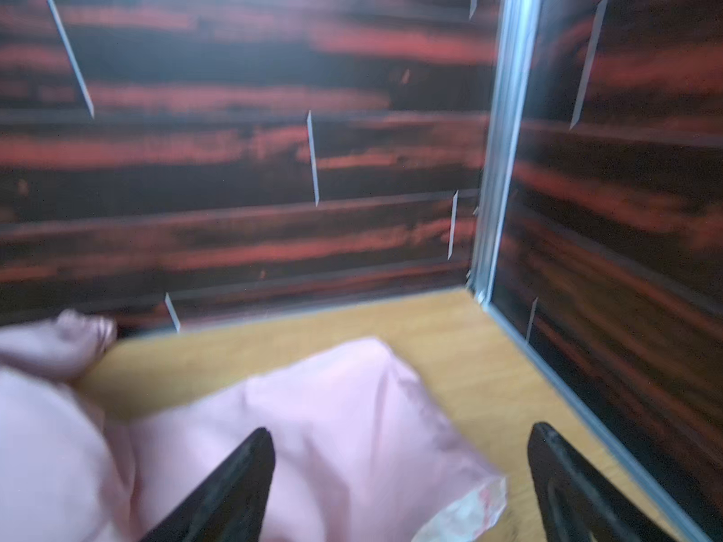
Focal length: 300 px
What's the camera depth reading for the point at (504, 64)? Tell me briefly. Maybe 40.1 cm.
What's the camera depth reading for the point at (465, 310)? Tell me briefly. Maybe 46.9 cm.
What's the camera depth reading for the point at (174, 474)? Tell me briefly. Maybe 27.1 cm.
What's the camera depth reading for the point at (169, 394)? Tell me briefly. Maybe 37.5 cm.
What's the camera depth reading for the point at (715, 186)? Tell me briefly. Maybe 20.1 cm.
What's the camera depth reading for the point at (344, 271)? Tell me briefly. Maybe 51.1 cm.
